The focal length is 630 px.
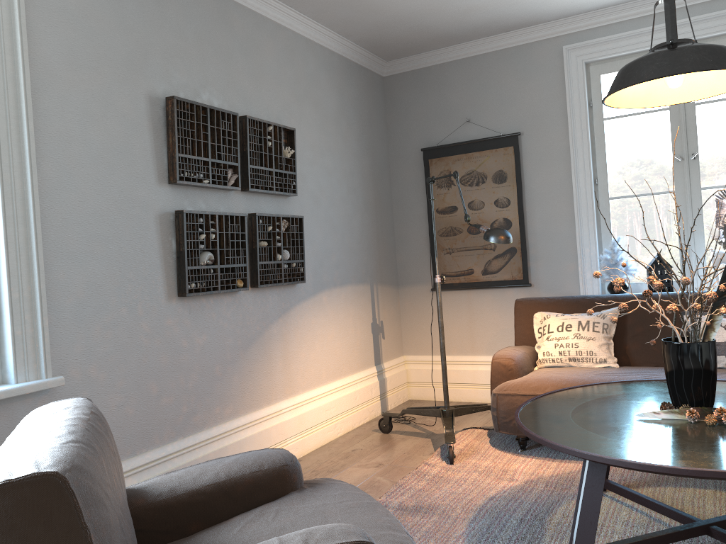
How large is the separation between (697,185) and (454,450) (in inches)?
93.9

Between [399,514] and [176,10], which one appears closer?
[399,514]

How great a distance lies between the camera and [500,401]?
346 centimetres

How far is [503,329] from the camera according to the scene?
4763mm

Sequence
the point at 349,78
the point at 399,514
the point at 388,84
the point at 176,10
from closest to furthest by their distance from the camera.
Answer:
1. the point at 399,514
2. the point at 176,10
3. the point at 349,78
4. the point at 388,84

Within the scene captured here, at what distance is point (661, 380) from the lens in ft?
9.47

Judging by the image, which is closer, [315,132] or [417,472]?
[417,472]

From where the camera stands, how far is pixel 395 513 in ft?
8.97

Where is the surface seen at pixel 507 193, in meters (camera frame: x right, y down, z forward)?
(1.07, -0.56, 4.67)

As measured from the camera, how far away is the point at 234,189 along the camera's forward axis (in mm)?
3346

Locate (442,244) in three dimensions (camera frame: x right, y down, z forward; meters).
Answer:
(0.62, -0.18, 4.93)

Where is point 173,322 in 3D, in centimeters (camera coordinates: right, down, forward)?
(-90, 26, 299)

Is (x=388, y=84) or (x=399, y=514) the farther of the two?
(x=388, y=84)

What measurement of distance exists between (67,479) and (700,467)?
5.25 feet

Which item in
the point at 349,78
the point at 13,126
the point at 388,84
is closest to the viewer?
the point at 13,126

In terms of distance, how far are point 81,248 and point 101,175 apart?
336 mm

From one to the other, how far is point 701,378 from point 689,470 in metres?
0.61

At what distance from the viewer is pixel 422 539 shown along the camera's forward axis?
8.07 ft

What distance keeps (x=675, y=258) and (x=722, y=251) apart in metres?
0.35

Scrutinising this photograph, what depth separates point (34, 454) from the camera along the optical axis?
1.21 meters

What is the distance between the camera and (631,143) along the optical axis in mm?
4326

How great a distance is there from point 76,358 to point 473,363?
3.10 m

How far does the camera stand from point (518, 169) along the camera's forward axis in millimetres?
4622
